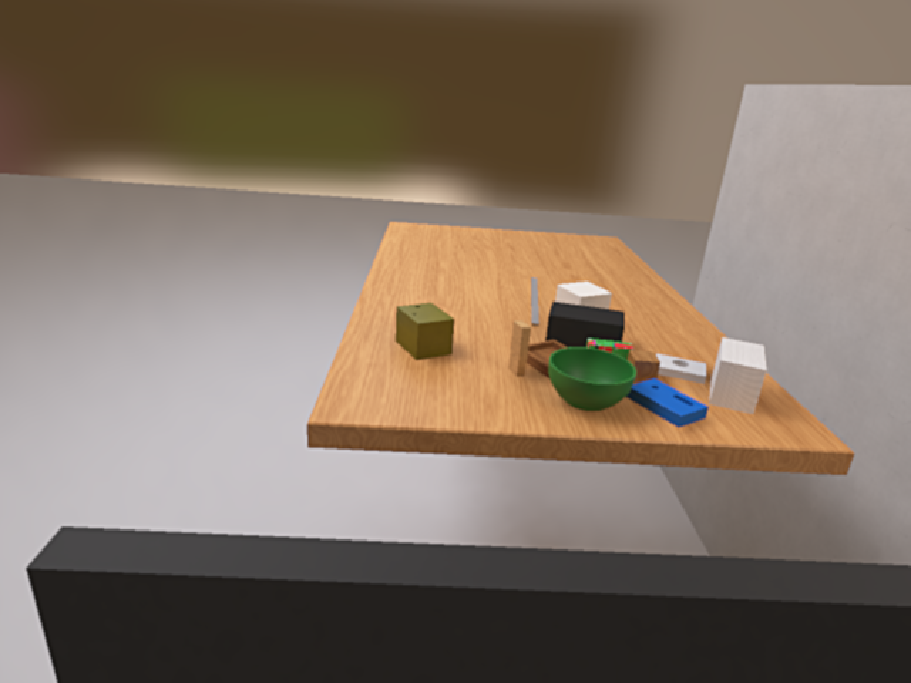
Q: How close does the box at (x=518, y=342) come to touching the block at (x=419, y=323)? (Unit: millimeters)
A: ~75 mm
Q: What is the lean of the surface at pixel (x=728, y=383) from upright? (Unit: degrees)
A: ~0 deg
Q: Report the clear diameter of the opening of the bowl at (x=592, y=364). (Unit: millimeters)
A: ~89 mm
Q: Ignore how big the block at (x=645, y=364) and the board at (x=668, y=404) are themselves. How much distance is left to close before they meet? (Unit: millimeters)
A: ~11 mm
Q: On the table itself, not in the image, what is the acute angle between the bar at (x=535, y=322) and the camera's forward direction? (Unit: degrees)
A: ~5 deg
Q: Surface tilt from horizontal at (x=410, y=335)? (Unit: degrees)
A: ~90 deg
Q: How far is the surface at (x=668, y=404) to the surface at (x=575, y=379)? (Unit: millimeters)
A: ~111 mm
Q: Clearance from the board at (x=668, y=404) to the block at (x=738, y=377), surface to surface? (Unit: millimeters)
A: ~32 mm
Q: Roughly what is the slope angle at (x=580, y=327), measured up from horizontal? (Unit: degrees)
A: ~89 deg
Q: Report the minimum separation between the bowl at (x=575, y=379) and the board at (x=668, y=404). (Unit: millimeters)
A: ~9 mm
